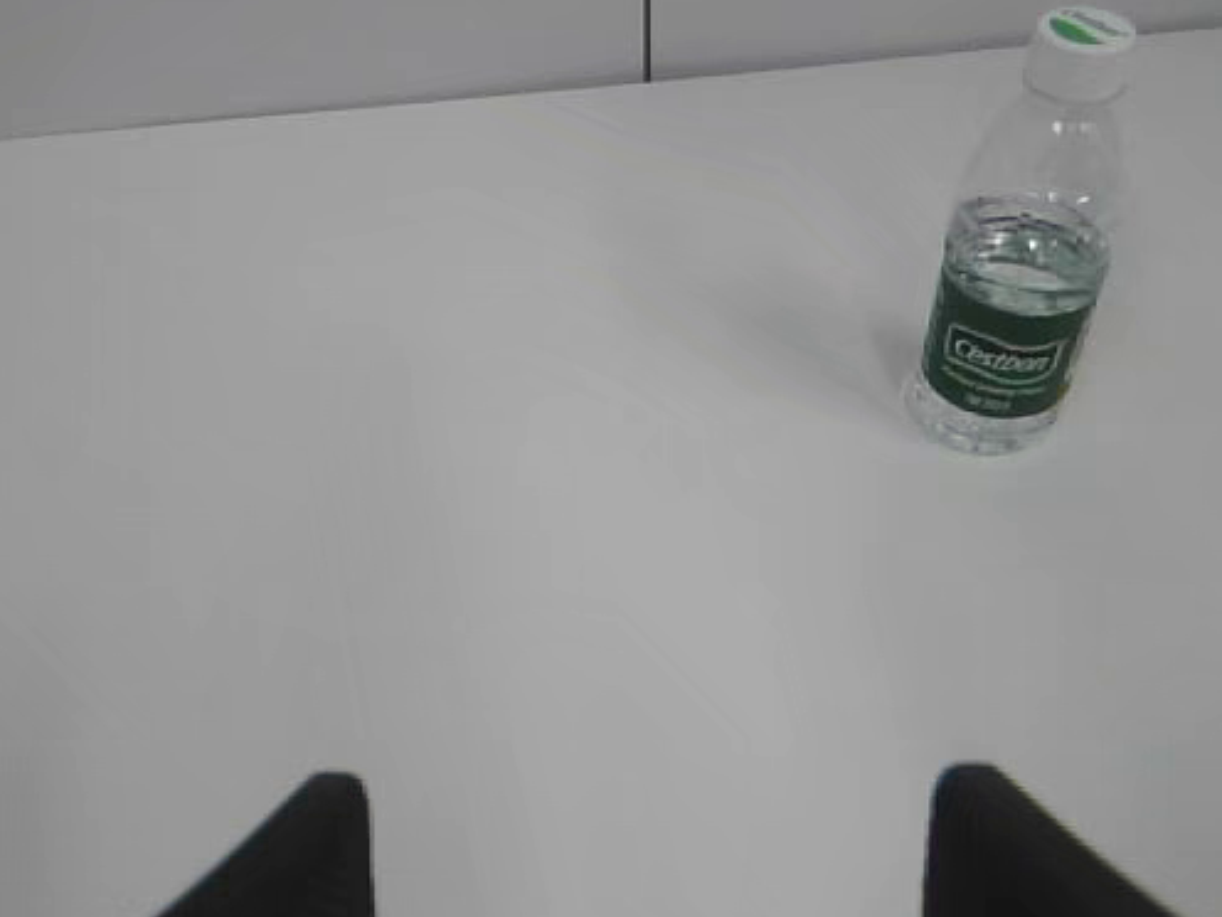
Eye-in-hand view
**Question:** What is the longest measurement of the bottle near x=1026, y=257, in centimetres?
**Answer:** 16.8 centimetres

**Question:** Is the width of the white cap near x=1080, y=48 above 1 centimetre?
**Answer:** Yes

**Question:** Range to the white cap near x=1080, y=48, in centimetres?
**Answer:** 41.0 centimetres

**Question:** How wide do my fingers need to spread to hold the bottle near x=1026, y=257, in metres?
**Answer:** 0.058 metres

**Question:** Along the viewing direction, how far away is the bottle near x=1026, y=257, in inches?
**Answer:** 17.4 inches

